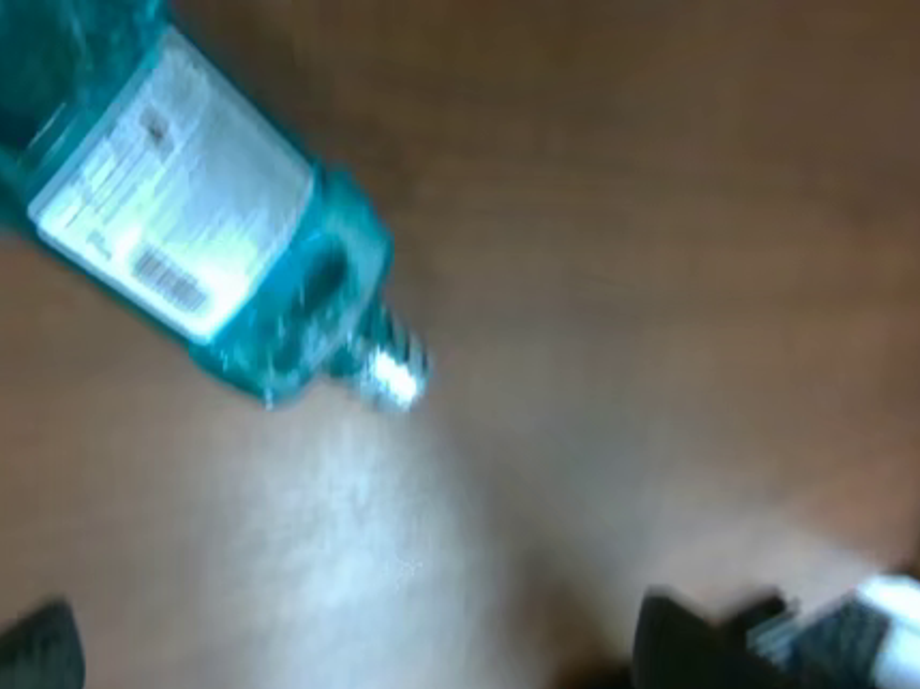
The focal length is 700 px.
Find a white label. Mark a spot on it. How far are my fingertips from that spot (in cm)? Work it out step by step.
Where the fingertips would meet: pixel (355, 633), depth ≈ 9.5 cm
White label: pixel (172, 202), depth ≈ 18.7 cm
Forward = object depth - fingertip depth = 18.7 - 9.5 = 9.2 cm
Right of the fingertips ≈ -5.0 cm
Down from the fingertips ≈ -8.3 cm
Straight-line distance = √(forward² + right² + down²) = √(9.2² + (-5.0)² + (-8.3)²) = 13.4 cm
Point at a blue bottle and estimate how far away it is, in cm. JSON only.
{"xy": [48, 108], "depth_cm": 16.6}
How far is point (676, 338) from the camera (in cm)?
39.3
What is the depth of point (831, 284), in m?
0.470
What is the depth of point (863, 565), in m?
0.689
